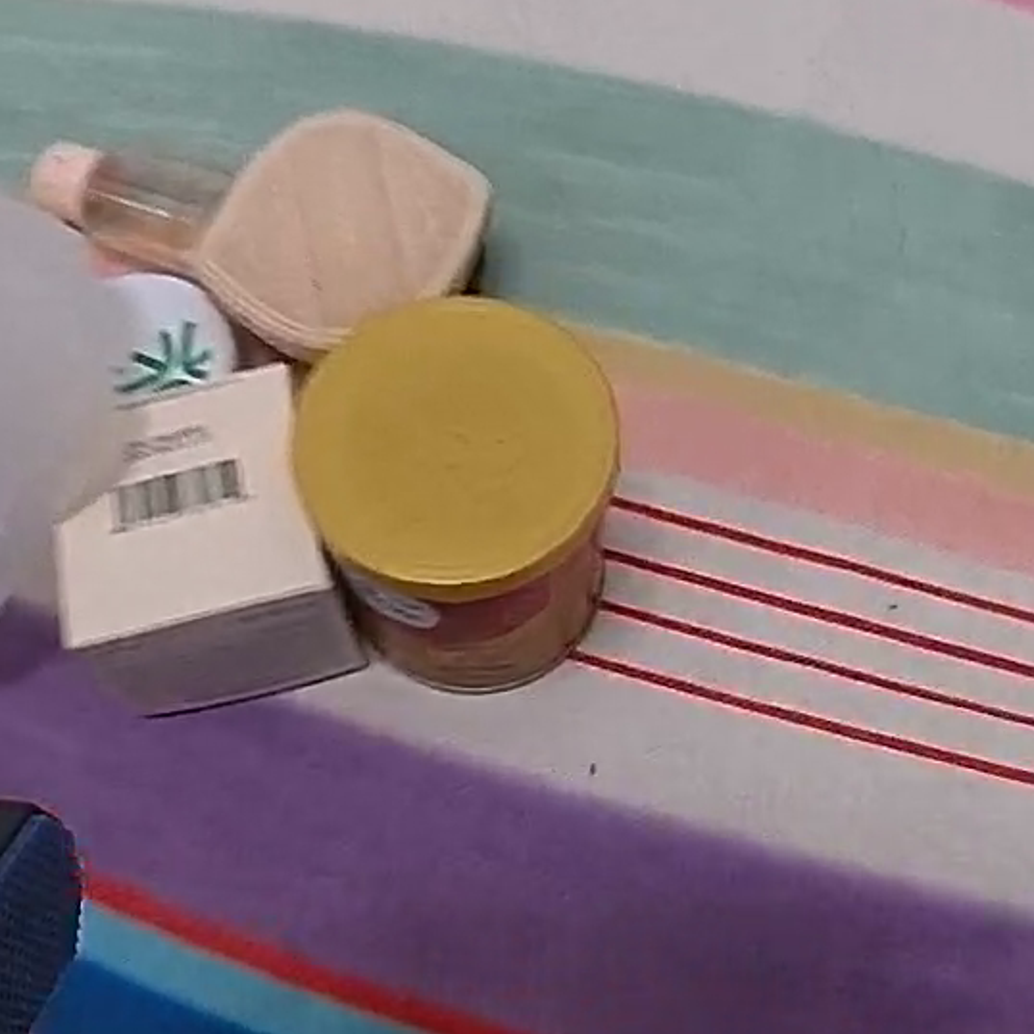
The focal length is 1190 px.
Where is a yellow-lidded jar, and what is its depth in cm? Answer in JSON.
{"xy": [452, 427], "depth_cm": 20.5}
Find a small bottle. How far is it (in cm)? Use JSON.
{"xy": [143, 210], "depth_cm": 29.6}
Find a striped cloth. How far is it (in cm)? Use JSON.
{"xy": [633, 1017], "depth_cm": 21.5}
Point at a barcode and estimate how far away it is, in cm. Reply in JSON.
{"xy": [152, 496], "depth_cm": 21.7}
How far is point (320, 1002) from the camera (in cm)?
21.6
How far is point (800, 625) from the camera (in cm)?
25.2
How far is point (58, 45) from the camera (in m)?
0.34
